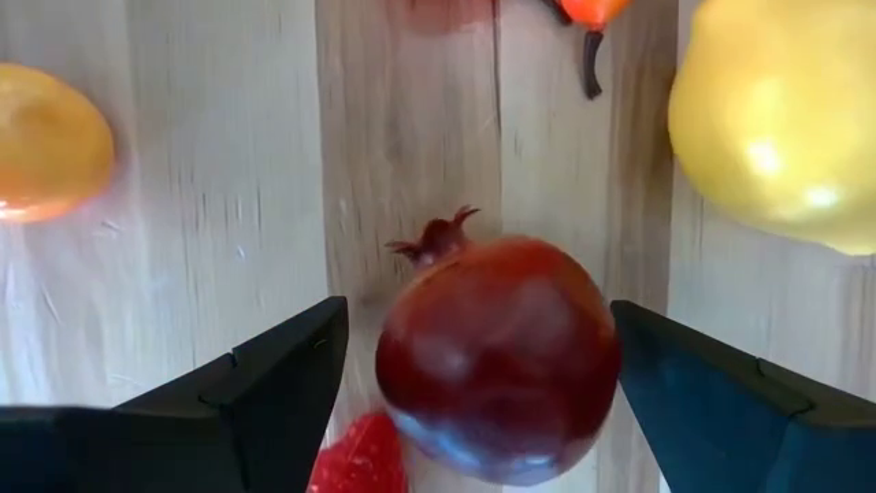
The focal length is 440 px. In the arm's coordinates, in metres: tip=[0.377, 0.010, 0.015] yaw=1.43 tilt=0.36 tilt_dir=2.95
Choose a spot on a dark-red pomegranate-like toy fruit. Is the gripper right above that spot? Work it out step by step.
Dark-red pomegranate-like toy fruit: at (496, 359)
Going straight down, the gripper lands at: (481, 327)
Error right in the picture ≈ -0.002 m
Error up in the picture ≈ 0.001 m
Picture right, in the arm's axes = (cos(yaw), sin(yaw)) = (cos(1.43), sin(1.43)) = (0.140, 0.990)
Picture up, in the arm's axes = (-sin(yaw), cos(yaw)) = (-0.990, 0.140)
Move = error right · picture right + error up · picture up = -0.002 · (0.140, 0.990) + 0.001 · (-0.990, 0.140) = (-0.001, -0.002) m
New position = tip + move = (0.377, 0.010) + (-0.001, -0.002) = (0.376, 0.008) m
Length of the move = √((-0.001)² + (-0.002)²) = 0.002 m
Lined up (within 0.02 m)? 0.002 < 0.02, so yes
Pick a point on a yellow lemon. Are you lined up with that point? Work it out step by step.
Yellow lemon: at (780, 115)
Going straight down, the gripper lands at: (481, 327)
Error right in the picture ≈ 0.049 m
Error up in the picture ≈ 0.042 m
Picture right, in the arm's axes = (cos(yaw), sin(yaw)) = (cos(1.43), sin(1.43)) = (0.140, 0.990)
Picture up, in the arm's axes = (-sin(yaw), cos(yaw)) = (-0.990, 0.140)
Move = error right · picture right + error up · picture up = 0.049 · (0.140, 0.990) + 0.042 · (-0.990, 0.140) = (-0.035, 0.054) m
New position = tip + move = (0.377, 0.010) + (-0.035, 0.054) = (0.342, 0.064) m
Length of the move = √((-0.035)² + 0.054²) = 0.064 m
Lined up (within 0.02 m)? 0.064 ≥ 0.02, so no
